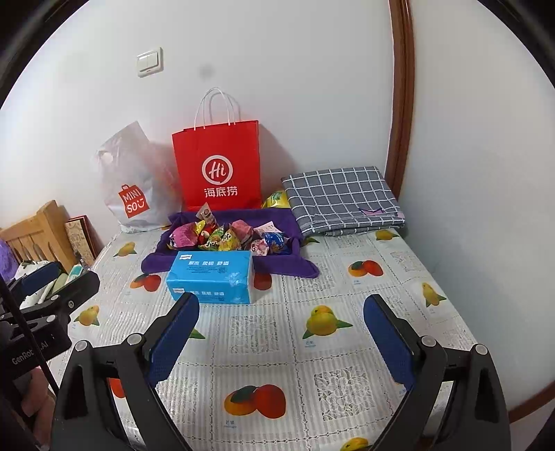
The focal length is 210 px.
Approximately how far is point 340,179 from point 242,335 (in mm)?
531

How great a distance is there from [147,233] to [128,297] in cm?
25.6

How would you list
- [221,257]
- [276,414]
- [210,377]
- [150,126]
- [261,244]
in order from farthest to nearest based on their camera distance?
1. [150,126]
2. [261,244]
3. [221,257]
4. [210,377]
5. [276,414]

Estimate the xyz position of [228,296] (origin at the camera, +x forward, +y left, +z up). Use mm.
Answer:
(355, 94, -105)

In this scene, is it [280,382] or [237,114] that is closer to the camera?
[280,382]

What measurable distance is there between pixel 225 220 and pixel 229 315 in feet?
1.022

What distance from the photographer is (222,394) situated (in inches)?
8.94

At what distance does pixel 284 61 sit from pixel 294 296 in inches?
24.24

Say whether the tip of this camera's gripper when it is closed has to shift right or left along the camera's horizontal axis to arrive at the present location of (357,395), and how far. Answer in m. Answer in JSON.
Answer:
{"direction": "right", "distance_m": 0.103}

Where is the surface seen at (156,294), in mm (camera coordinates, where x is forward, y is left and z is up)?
(375, 259, -120)

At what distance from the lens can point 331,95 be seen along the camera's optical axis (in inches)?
21.08

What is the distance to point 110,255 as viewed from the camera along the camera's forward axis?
47.0cm

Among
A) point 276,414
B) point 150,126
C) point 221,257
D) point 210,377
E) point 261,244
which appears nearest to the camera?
point 276,414

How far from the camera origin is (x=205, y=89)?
483mm

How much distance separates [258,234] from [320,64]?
1.756 ft

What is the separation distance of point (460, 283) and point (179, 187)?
0.873 metres

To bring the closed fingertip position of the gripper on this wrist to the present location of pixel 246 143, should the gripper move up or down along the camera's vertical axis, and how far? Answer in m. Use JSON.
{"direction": "up", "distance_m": 0.270}

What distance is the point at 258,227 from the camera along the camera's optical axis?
0.557 metres

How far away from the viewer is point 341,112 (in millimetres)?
570

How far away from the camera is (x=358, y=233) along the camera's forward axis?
0.548 m

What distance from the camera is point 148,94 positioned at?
451mm

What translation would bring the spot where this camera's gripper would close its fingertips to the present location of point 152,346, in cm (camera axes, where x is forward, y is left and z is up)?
(-6.7, 5.0, -0.5)

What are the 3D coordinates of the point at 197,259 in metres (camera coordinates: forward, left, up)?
(0.379, 0.158, -0.043)

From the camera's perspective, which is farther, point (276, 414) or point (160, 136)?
point (160, 136)

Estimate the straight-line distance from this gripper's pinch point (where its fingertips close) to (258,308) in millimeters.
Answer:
252

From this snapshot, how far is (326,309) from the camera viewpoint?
1.165 ft

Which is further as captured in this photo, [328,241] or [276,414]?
[328,241]
